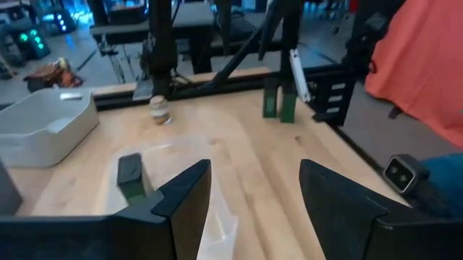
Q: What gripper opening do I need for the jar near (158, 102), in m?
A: About 0.041 metres.
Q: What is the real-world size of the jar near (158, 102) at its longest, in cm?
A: About 6.9 centimetres.
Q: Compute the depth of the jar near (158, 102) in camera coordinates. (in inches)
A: About 21.2 inches.
